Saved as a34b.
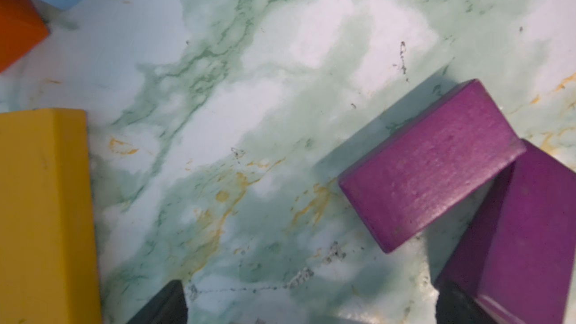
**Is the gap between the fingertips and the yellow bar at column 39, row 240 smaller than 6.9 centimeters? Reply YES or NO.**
NO

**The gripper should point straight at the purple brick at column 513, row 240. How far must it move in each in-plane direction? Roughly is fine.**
7 centimeters to the right / 1 centimeter up

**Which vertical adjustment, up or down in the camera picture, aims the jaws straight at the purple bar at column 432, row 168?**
up

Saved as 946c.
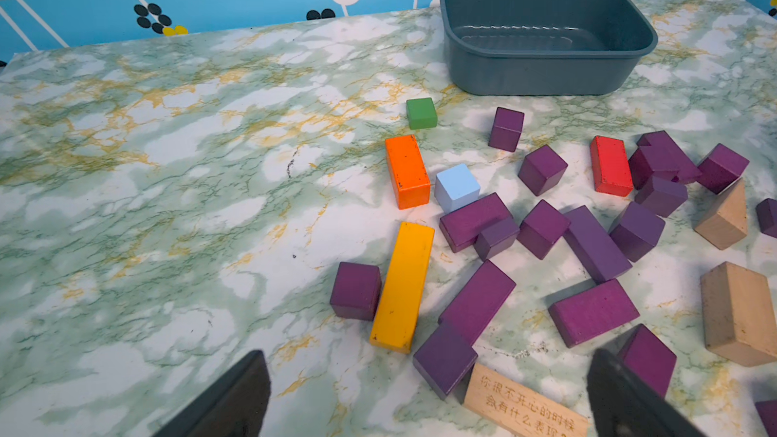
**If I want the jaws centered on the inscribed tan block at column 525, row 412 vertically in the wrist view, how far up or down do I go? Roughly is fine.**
13 centimeters down

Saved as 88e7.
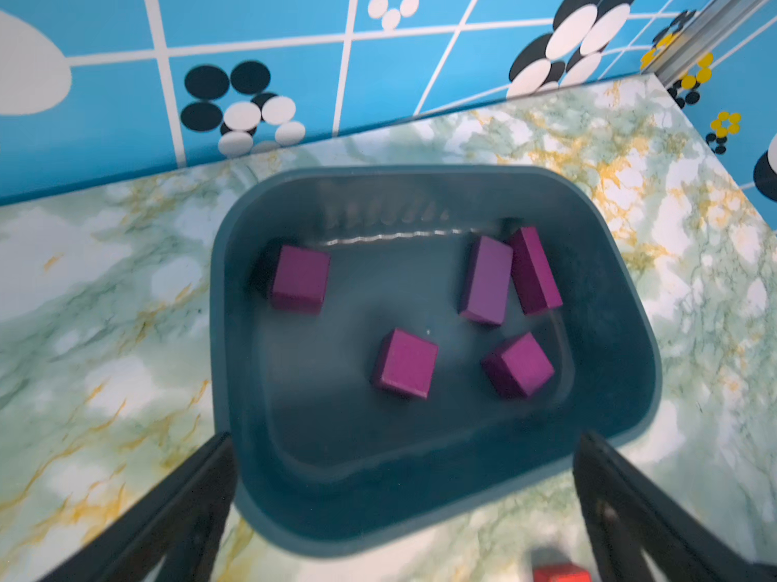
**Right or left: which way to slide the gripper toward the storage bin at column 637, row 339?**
right

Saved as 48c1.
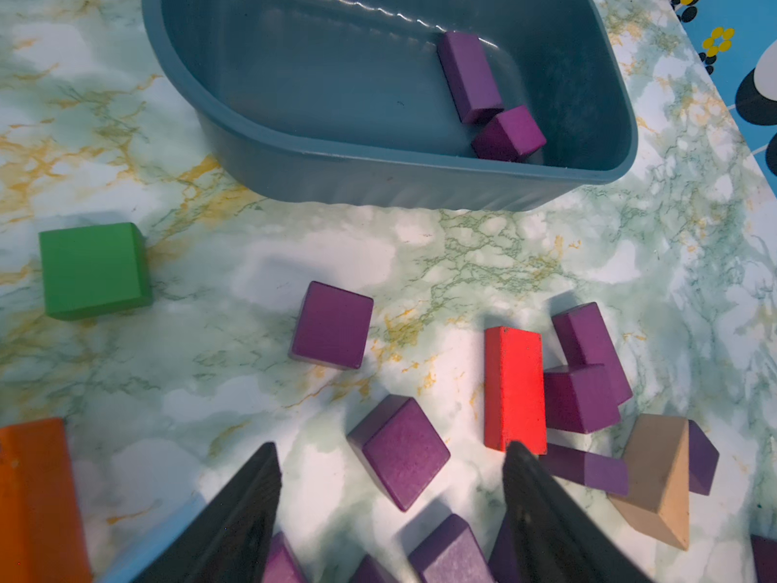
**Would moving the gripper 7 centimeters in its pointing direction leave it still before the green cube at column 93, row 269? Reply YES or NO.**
NO

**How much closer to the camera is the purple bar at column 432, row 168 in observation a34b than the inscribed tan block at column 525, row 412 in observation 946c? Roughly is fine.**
10 centimeters

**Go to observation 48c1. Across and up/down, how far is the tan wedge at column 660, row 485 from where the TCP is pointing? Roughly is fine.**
15 centimeters to the right / 9 centimeters down

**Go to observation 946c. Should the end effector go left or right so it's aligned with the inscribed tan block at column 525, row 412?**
right

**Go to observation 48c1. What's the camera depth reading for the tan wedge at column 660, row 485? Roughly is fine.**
18 centimeters

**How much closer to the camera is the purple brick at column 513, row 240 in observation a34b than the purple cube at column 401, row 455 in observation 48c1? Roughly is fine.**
3 centimeters

